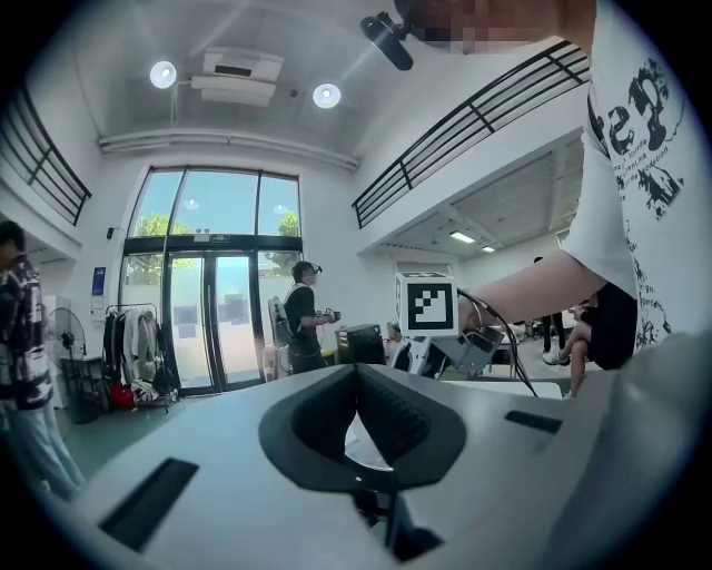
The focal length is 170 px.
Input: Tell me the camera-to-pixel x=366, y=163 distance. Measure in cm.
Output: 397 centimeters
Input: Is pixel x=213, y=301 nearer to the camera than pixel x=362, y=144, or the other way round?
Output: Pixel x=213, y=301
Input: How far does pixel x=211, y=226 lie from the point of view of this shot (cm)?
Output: 268 centimeters
